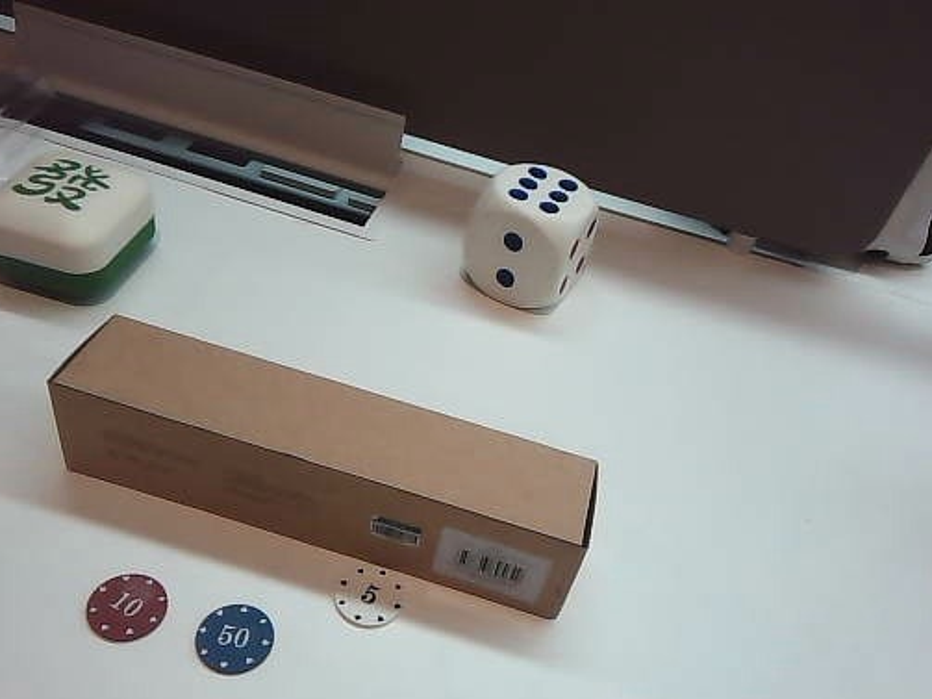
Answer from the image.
To tow the large die seen at <530, 236> farther from the white chip seen at <369, 596>, which way should the robot drag it, right or left? right
With y measured upward from the image's bottom edge, which of the large die seen at <530, 236> or the white chip seen at <369, 596> comes first when sorting by y descending? the large die
